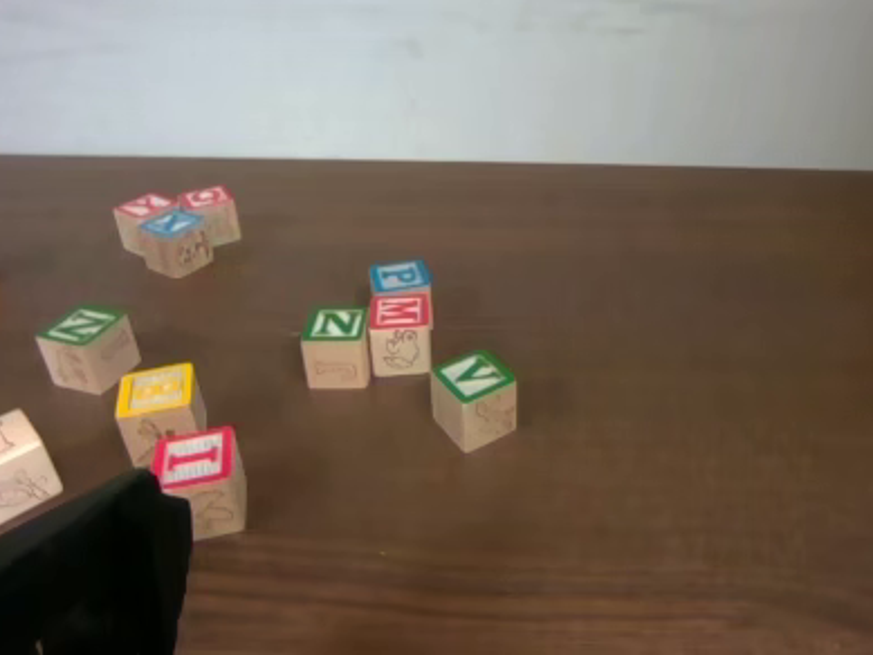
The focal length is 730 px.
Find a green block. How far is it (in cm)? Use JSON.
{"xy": [474, 375], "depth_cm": 33.9}
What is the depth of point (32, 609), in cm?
6.8
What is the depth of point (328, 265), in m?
0.479
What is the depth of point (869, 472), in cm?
33.1
